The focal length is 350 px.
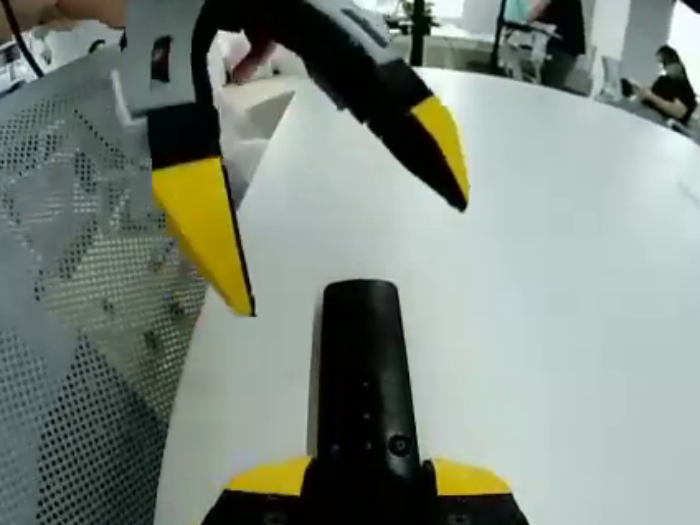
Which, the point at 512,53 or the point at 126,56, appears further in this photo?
the point at 512,53

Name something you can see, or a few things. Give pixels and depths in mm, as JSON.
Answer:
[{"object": "white tabletop", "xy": [628, 314], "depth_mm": 167}, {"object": "remote", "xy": [367, 444], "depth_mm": 107}]

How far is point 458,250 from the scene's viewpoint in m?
0.211

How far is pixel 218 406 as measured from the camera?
0.447 ft

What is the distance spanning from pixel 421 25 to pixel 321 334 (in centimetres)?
91.0

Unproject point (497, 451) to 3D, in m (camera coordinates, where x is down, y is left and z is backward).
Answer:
(0.076, -0.060, -0.118)

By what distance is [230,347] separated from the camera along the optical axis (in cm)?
16.0

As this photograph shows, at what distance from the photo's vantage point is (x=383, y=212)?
242mm

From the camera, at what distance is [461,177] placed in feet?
0.440

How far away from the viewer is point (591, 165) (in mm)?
329

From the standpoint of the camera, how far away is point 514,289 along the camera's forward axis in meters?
0.185

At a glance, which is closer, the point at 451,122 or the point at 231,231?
the point at 231,231

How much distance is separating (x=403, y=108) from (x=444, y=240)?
11.2cm

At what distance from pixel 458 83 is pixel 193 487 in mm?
685

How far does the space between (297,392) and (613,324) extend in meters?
0.182

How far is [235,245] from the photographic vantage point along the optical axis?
0.305 feet

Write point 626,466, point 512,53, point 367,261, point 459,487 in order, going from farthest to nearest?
point 512,53
point 367,261
point 626,466
point 459,487

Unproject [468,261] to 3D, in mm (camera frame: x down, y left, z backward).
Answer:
(-1, -71, -203)
